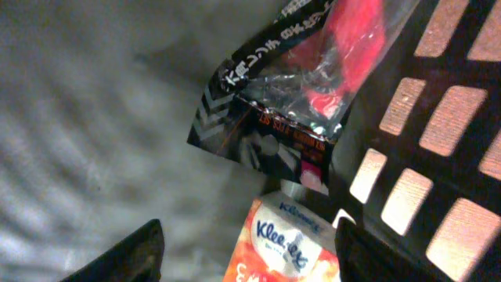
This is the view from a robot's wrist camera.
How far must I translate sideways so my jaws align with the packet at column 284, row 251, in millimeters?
right 17
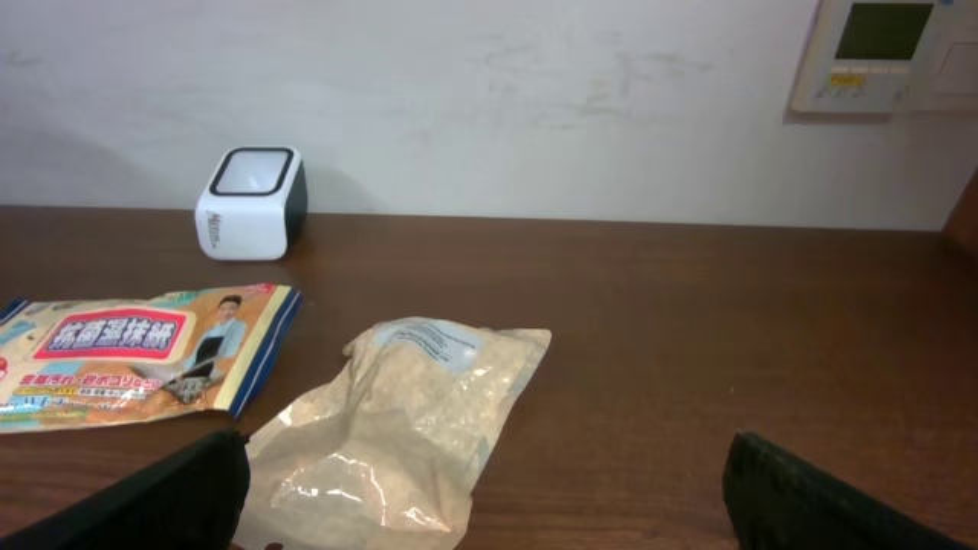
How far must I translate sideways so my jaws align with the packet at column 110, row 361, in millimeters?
left 250
